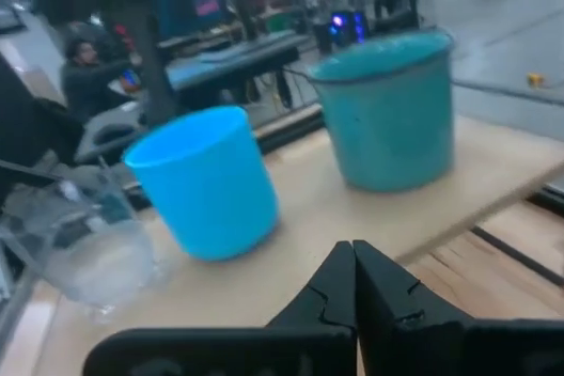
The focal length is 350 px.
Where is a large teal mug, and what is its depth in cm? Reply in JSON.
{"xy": [380, 81], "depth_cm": 21.9}
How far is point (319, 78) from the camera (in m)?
0.242
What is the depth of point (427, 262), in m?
0.391
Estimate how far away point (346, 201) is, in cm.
28.0
